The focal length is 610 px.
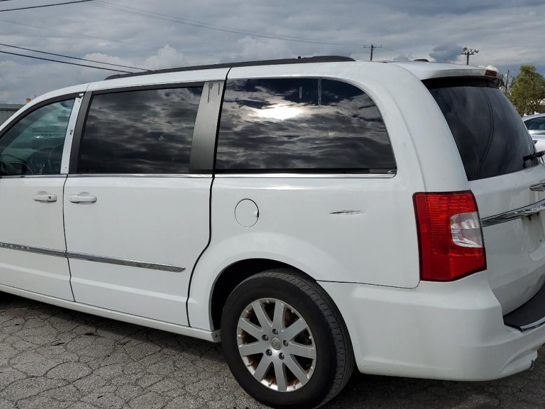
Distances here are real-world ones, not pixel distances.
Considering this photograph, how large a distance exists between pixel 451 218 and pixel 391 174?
0.33m

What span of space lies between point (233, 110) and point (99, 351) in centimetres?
191

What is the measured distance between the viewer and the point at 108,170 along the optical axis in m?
3.87

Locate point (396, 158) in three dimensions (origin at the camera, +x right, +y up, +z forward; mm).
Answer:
(576, 211, 2890)

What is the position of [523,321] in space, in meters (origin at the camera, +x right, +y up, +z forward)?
(1.21, -0.57, 3.00)

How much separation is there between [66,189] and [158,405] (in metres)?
1.60

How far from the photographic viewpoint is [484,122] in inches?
128

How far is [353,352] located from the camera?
3040 millimetres

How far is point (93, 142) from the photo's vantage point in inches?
157

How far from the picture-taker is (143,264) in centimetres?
366

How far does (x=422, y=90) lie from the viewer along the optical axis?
2988mm

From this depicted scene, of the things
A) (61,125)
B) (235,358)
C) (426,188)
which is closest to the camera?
(426,188)

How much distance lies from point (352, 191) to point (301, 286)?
536mm

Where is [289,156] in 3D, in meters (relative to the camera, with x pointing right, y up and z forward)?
(0.09, 0.25, 3.18)

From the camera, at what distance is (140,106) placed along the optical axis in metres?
3.85

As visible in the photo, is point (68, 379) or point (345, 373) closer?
point (345, 373)

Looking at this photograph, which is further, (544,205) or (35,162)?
(35,162)

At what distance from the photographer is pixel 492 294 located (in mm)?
2841

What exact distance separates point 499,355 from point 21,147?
11.6ft

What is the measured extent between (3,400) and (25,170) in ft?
5.79

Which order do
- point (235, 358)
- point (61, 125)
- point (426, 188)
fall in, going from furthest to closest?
point (61, 125), point (235, 358), point (426, 188)

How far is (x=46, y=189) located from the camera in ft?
13.6

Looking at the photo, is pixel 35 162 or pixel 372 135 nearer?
pixel 372 135
